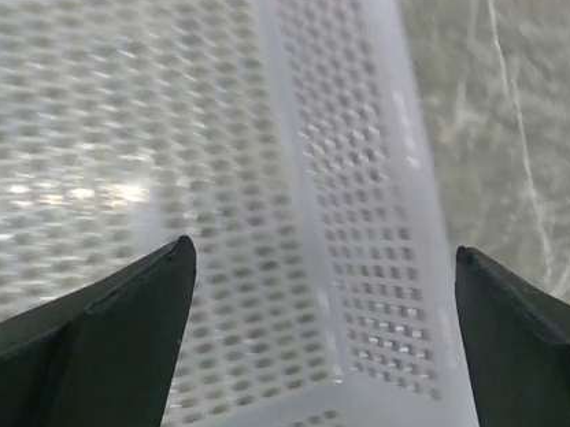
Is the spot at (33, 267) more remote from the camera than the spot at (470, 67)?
no

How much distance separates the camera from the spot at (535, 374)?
about 8.4 cm

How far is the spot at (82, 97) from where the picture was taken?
about 31.8 cm

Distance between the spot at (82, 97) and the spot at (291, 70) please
about 12.2 cm

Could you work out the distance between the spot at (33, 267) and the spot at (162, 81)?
about 12.8 cm

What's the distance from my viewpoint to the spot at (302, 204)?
about 34.4 cm

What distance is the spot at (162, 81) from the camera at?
about 32.6 cm

